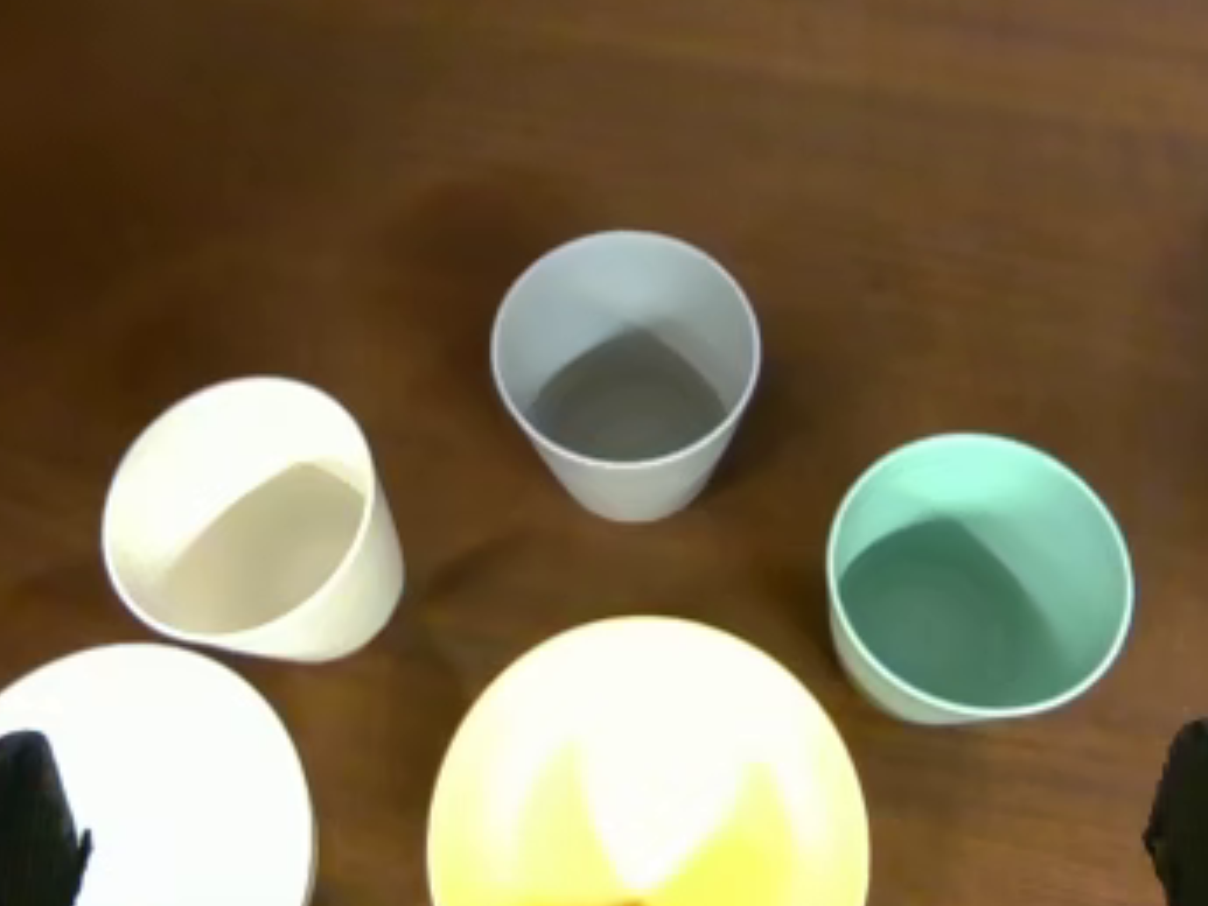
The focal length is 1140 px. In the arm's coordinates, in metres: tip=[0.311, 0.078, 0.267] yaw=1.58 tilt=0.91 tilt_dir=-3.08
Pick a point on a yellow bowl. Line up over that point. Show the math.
Yellow bowl: pixel (649, 851)
Spot straight below the gripper: (677, 900)
Offset right in the image ≈ -0.008 m
Offset up in the image ≈ 0.014 m
Image right, in the arm's axes = (cos(yaw), sin(yaw)) = (cos(1.58), sin(1.58)) = (-0.009, 1.000)
Image up, in the arm's axes = (-sin(yaw), cos(yaw)) = (-1.000, -0.009)
Move = offset right × image right + offset up × image up = -0.008 × (-0.009, 1.000) + 0.014 × (-1.000, -0.009) = (-0.014, -0.008) m
Goal = tip + move = (0.311, 0.078) + (-0.014, -0.008) = (0.297, 0.070) m
Length of the move = √((-0.014)² + (-0.008)²) = 0.016 m
Lined up to begin with (within 0.02 m)? 0.016 < 0.02, so yes
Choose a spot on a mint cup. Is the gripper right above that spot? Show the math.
Mint cup: pixel (978, 557)
Spot straight below the gripper: (677, 900)
Offset right in the image ≈ 0.099 m
Offset up in the image ≈ 0.102 m
Image right, in the arm's axes = (cos(yaw), sin(yaw)) = (cos(1.58), sin(1.58)) = (-0.009, 1.000)
Image up, in the arm's axes = (-sin(yaw), cos(yaw)) = (-1.000, -0.009)
Move = offset right × image right + offset up × image up = 0.099 × (-0.009, 1.000) + 0.102 × (-1.000, -0.009) = (-0.103, 0.098) m
Goal = tip + move = (0.311, 0.078) + (-0.103, 0.098) = (0.208, 0.176) m
Length of the move = √((-0.103)² + 0.098²) = 0.142 m
Lined up (within 0.02 m)? 0.142 ≥ 0.02, so no
